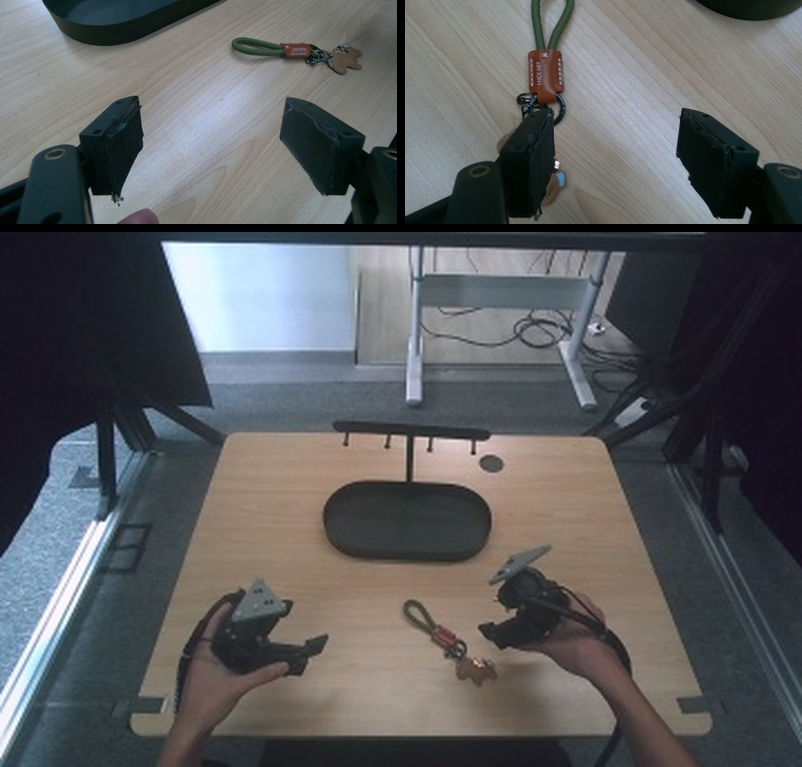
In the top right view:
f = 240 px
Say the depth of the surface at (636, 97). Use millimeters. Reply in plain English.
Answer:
In this image, the depth of the surface at (636, 97) is roughly 184 mm.
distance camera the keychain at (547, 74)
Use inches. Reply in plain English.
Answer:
Looking through the camera, the keychain at (547, 74) is about 6.7 in away.
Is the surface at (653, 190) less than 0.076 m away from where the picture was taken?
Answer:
no
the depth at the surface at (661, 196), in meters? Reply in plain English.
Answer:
In this image, the depth of the surface at (661, 196) is roughly 0.172 m.
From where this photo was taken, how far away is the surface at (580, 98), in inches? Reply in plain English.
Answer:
Along the camera's viewing axis, the surface at (580, 98) is 7.1 in out.
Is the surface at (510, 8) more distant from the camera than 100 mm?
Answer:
yes
